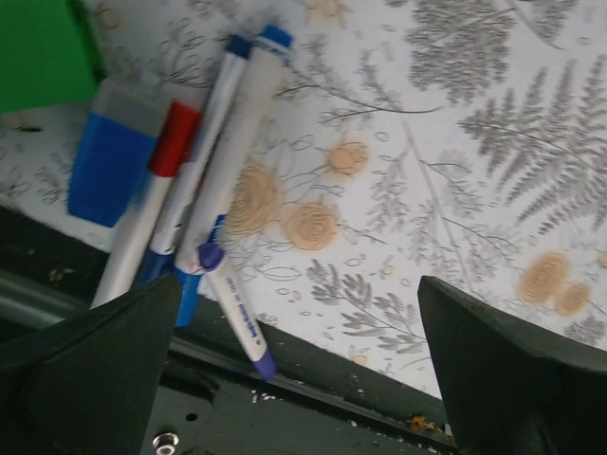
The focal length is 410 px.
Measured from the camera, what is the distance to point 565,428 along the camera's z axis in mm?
65

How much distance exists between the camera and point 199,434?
0.248 m

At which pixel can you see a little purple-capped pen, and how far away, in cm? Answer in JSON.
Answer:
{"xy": [236, 307], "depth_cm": 20.2}

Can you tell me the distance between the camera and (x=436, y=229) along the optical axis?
0.773 feet

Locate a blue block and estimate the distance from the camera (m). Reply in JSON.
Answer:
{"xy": [111, 161], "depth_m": 0.134}

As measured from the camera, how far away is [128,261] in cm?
18.2

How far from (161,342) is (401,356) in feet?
0.609

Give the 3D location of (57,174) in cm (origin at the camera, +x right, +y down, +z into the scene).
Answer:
(-10.4, -2.2, 17.1)

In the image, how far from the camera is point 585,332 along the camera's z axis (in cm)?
31.4

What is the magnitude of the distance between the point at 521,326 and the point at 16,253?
0.696ft

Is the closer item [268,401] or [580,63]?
[580,63]

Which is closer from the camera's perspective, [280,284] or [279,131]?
[279,131]

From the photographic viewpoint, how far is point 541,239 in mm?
261

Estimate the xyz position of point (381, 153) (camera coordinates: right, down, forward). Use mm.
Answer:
(40, -38, 207)

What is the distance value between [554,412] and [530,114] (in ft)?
0.646

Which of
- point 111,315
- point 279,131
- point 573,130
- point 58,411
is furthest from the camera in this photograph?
point 573,130

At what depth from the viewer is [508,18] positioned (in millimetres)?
196

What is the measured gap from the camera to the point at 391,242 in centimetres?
23.1

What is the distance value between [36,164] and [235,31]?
9.9cm
